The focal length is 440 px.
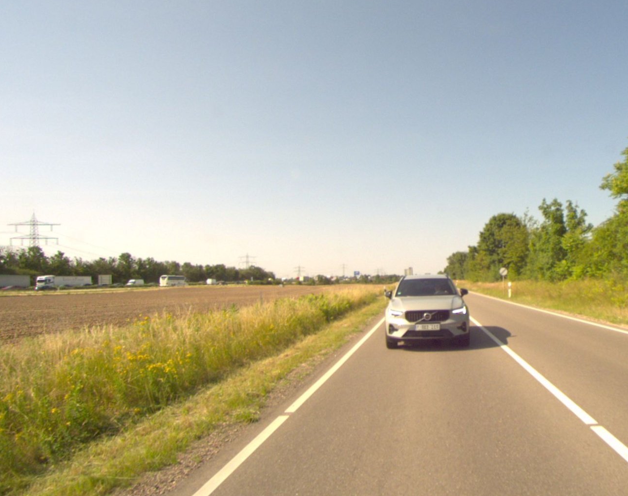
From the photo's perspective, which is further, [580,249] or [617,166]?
[580,249]

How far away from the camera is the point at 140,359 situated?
8280 mm

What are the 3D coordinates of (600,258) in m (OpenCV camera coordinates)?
(15.76, 0.48, 21.51)

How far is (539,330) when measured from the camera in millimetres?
11565

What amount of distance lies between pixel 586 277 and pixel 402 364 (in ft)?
73.2

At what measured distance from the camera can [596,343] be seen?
885 centimetres

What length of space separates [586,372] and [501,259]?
1803 inches

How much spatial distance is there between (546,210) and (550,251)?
3428mm

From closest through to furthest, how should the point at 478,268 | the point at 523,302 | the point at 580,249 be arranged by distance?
the point at 523,302 → the point at 580,249 → the point at 478,268

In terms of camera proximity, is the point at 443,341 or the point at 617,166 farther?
the point at 617,166

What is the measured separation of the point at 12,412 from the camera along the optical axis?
583 centimetres

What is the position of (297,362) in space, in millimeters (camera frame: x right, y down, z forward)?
(-237, 2330, 9250)

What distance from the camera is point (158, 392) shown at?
730cm

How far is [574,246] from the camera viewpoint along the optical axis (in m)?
25.8

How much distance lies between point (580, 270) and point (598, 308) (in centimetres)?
897

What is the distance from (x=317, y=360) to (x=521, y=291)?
20.8 m

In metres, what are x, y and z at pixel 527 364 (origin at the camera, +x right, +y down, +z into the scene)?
(3.88, 2.12, 7.30)

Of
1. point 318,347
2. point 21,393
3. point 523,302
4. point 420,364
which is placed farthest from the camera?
point 523,302

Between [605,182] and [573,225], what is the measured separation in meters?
5.95

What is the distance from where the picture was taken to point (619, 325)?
1172 cm

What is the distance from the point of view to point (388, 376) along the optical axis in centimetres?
750

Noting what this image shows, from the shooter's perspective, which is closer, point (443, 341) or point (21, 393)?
point (21, 393)

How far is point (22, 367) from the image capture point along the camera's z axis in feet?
26.3
